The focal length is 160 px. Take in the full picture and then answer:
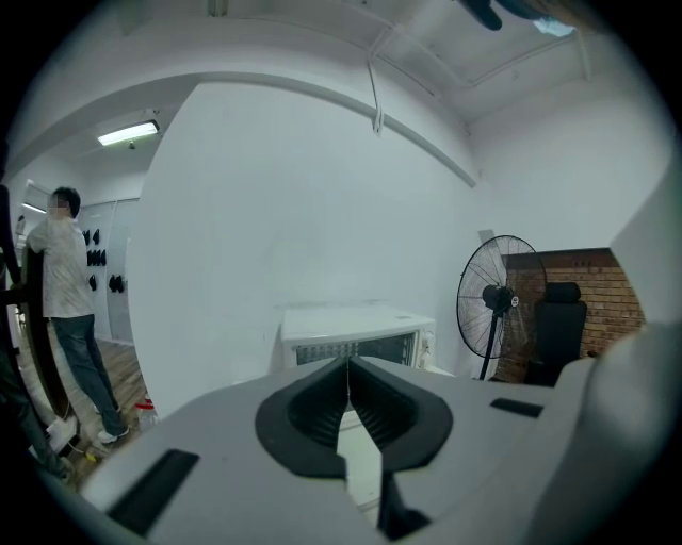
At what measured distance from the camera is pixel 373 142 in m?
0.74

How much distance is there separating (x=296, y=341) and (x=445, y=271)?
1.05m

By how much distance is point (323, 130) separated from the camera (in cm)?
61.5

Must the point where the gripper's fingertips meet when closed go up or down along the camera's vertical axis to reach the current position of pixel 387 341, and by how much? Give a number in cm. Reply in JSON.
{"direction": "down", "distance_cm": 16.4}

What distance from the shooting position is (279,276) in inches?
21.79

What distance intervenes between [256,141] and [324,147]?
29.8 centimetres

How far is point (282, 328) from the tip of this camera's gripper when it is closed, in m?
0.30

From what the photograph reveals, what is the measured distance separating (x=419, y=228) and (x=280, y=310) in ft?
2.74

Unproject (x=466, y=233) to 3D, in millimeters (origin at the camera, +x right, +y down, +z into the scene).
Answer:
(1031, -340, 1129)

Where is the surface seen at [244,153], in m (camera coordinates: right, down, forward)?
(-0.382, -0.471, 0.482)

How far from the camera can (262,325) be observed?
52.4 centimetres

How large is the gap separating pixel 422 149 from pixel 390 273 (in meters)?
0.98

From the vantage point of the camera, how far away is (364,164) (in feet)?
2.33

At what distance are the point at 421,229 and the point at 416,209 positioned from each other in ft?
0.40

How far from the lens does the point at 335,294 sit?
0.64 metres

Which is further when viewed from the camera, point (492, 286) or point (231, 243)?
point (492, 286)

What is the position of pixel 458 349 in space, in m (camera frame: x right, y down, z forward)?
(0.966, 0.630, 1.097)

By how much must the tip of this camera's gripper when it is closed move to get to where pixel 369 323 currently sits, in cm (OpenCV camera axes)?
(6.5, 8.1, 31.6)

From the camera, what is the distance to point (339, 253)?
0.65m

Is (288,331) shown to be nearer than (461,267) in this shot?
Yes

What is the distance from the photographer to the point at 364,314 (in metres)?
0.53

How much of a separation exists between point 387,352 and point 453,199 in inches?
49.57

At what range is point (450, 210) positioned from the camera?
102.6 cm

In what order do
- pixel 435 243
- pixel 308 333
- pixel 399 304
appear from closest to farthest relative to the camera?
pixel 308 333 < pixel 399 304 < pixel 435 243

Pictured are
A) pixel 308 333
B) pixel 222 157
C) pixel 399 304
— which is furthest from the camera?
pixel 399 304

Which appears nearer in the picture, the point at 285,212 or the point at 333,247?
the point at 285,212

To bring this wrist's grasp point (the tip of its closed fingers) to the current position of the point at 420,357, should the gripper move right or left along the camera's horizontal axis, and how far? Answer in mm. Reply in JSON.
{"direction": "right", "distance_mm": 216}
